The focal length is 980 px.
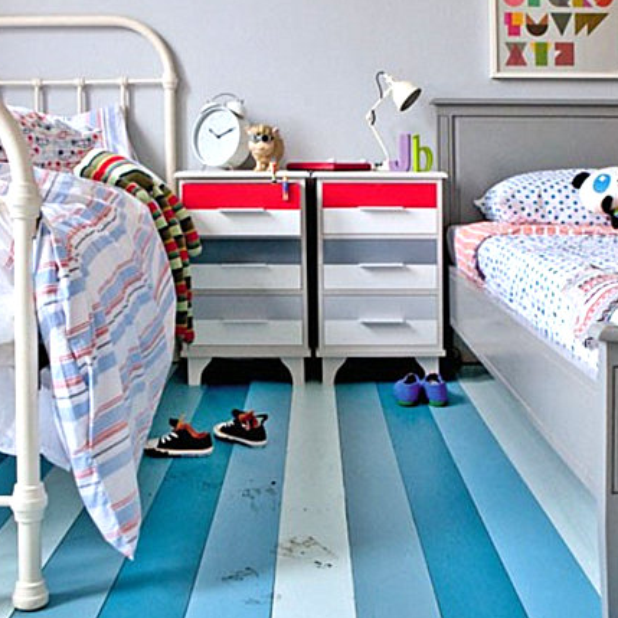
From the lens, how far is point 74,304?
1.51m

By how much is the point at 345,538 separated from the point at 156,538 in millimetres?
343

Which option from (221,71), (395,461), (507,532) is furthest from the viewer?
(221,71)

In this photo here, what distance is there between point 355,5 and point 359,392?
1.40m

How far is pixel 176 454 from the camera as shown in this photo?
232 cm

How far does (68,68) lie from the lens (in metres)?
3.46

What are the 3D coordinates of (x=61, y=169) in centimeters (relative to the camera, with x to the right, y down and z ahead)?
(-64, -36, 253)

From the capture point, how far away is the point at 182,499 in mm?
2013

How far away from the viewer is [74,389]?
4.93 ft

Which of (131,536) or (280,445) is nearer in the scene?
(131,536)

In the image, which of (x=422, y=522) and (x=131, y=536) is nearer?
(x=131, y=536)

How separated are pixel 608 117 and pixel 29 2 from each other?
6.87 ft

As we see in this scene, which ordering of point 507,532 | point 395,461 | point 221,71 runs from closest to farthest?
1. point 507,532
2. point 395,461
3. point 221,71

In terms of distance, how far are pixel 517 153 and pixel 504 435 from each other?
1312mm

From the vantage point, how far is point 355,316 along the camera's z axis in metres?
3.14

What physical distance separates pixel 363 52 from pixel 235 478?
6.17 feet

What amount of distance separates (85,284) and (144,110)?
2.04 m

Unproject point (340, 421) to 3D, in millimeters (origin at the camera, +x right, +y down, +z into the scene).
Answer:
(87, 307, 2674)

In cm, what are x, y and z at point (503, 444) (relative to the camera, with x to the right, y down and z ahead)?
(48, 33, 241)

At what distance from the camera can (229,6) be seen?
3454 mm

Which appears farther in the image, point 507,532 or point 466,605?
point 507,532

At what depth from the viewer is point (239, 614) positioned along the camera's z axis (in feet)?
4.79

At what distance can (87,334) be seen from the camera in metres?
1.53
